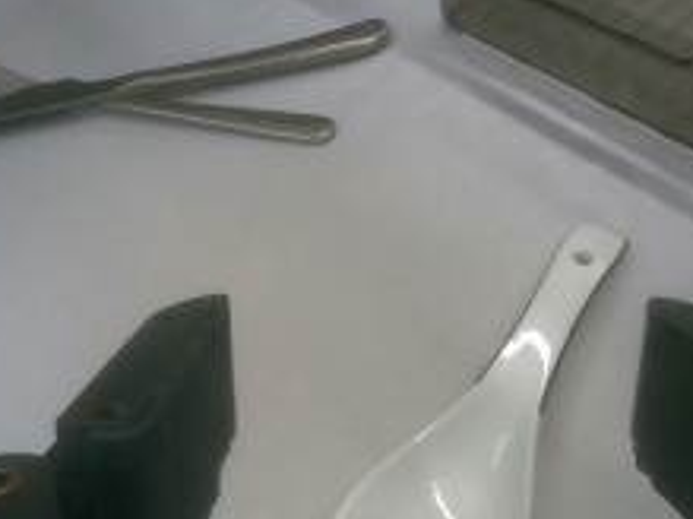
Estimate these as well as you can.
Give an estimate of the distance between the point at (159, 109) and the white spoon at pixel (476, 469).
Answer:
approx. 0.197m
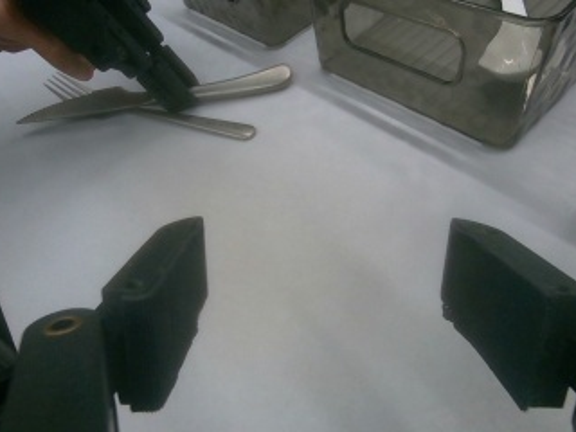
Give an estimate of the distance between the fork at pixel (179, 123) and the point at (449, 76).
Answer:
approx. 0.186m
